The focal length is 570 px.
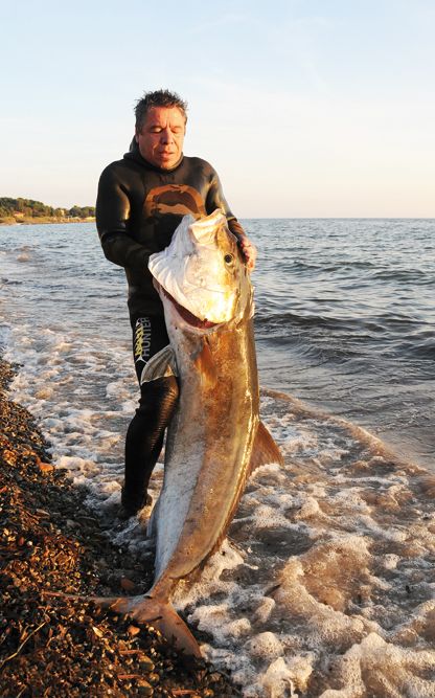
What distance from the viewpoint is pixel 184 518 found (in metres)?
3.52

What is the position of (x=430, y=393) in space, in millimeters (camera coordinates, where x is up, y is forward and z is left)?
(-638, 8023, -3019)

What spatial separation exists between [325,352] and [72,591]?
26.5 feet

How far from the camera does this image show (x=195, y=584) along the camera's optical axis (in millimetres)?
3646

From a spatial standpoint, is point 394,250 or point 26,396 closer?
point 26,396

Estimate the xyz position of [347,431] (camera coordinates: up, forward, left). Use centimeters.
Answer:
(-97, 663, -153)

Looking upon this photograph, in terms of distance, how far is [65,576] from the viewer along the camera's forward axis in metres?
3.41

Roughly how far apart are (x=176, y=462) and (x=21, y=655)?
4.81ft

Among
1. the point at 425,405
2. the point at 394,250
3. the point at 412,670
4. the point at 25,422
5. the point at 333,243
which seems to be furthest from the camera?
the point at 333,243

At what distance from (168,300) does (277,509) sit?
2.11 metres

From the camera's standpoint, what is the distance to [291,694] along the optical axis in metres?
2.88

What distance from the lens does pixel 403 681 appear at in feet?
9.75

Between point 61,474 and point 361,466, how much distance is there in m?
2.93

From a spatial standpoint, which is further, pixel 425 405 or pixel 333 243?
pixel 333 243

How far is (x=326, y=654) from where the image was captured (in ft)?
10.3

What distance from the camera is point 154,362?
3756 mm

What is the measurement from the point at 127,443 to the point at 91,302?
43.0ft

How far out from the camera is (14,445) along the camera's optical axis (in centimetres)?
532

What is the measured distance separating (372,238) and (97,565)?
50.6 meters

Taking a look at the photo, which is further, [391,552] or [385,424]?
[385,424]

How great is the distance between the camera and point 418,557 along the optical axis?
4.09 m

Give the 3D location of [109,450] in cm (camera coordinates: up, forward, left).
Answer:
(-105, 585, 112)

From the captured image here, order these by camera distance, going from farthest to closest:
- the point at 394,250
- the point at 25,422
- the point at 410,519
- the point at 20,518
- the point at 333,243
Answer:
the point at 333,243, the point at 394,250, the point at 25,422, the point at 410,519, the point at 20,518
